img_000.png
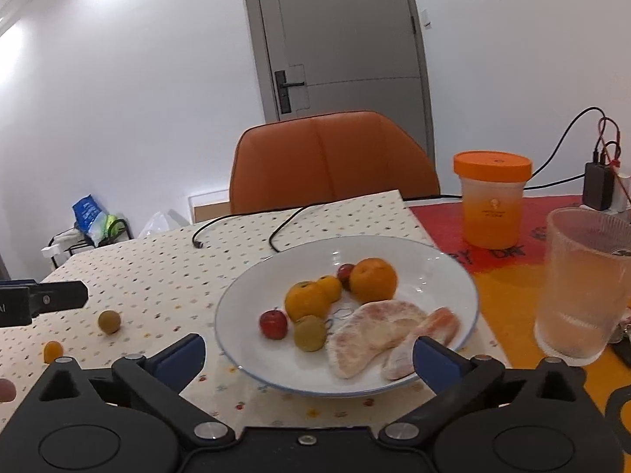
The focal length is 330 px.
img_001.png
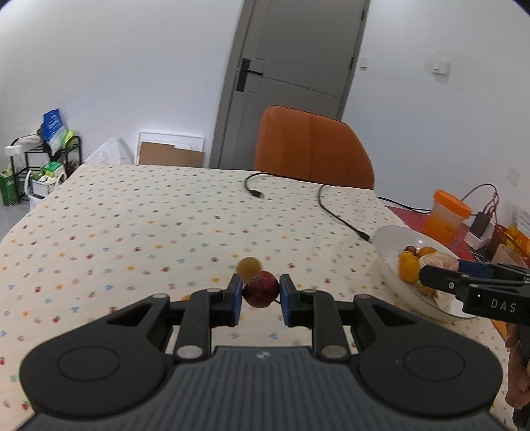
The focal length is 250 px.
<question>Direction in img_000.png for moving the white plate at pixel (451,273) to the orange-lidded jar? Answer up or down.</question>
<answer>up</answer>
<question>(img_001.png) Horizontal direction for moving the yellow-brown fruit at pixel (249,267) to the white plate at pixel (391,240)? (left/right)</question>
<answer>right</answer>
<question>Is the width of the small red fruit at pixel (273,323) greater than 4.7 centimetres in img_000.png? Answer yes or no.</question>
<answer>no</answer>
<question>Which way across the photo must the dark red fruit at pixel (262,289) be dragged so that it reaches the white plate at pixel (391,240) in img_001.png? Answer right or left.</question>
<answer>right</answer>
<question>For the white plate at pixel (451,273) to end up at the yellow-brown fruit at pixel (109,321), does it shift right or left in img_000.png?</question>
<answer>left</answer>
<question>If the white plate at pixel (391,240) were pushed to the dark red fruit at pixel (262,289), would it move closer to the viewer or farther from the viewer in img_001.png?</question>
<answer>closer</answer>
